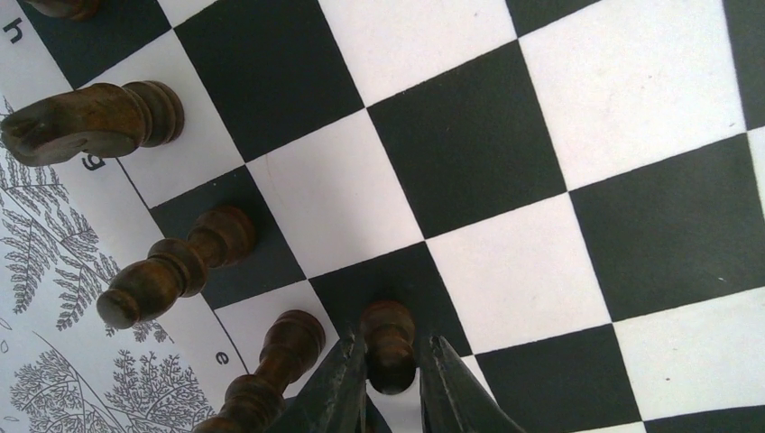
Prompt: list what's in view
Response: Chessboard, dark brown wooden chess pieces, gripper fingers

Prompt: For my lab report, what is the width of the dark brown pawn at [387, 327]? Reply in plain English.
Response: Best guess: 1.1cm.

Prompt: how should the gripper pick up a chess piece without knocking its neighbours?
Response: Grip gently, lift straight up

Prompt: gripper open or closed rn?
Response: Open, at least partly

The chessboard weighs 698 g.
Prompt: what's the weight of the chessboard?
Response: The chessboard weighs 698 g.

